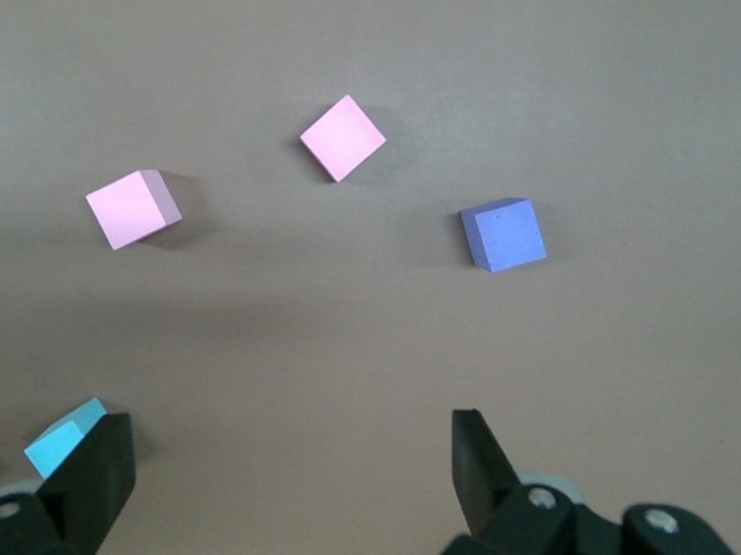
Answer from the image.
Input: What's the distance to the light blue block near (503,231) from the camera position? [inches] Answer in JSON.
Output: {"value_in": 21.0}
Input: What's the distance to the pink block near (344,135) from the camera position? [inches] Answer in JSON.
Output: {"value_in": 20.7}
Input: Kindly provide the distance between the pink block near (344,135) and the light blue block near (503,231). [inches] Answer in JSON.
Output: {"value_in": 7.2}
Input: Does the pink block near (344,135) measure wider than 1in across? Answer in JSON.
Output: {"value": true}
